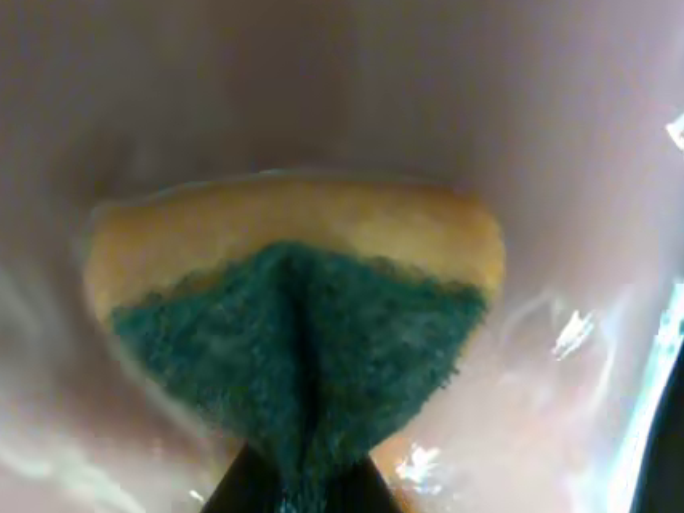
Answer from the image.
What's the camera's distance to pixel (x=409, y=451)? 100 mm.
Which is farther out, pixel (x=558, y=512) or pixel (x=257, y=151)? Pixel (x=558, y=512).
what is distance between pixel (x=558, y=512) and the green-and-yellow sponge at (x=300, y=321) 74 mm.
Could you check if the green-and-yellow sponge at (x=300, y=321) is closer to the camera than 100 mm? Yes.
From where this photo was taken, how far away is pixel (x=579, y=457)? 108 mm.
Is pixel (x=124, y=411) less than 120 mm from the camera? Yes.
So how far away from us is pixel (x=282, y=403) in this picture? 78 mm.
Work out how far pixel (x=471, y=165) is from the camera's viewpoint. 84 mm.
